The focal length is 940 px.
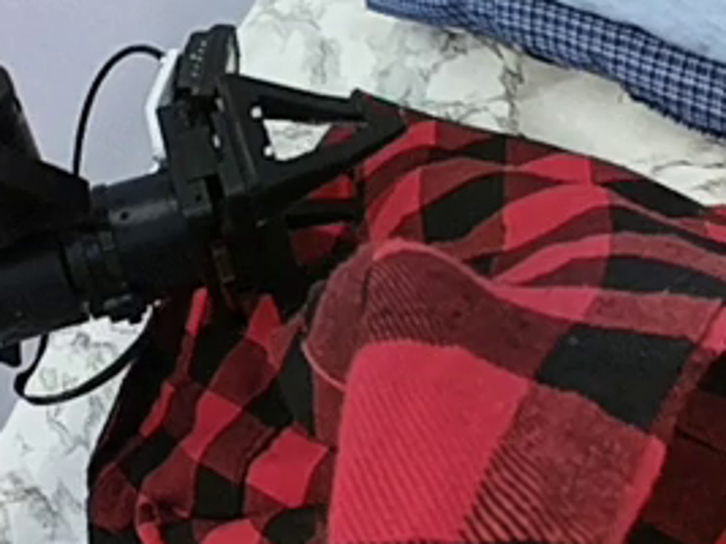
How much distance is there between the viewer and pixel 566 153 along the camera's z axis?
44.8cm

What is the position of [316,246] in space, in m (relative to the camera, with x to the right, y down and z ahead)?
(-0.023, -0.013, 0.467)

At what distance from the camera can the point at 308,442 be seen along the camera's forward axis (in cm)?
48.6

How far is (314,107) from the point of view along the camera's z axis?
39.6cm

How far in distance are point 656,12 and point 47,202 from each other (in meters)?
0.269

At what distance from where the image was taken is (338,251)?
46.7cm

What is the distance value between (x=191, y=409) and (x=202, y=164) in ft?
0.740

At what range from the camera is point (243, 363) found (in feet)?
1.801

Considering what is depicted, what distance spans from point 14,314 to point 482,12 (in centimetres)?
27.5

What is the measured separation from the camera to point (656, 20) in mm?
381

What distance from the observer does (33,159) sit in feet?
1.195

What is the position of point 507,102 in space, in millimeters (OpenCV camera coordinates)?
(81, -95, 516)

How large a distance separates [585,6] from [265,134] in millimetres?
159

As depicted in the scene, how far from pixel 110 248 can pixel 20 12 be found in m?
0.384

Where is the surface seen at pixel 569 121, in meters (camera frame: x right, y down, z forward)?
(0.108, -0.079, 0.480)

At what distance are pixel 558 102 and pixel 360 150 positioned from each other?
15.7 centimetres

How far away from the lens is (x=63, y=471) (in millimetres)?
640

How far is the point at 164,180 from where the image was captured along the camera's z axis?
39.8cm
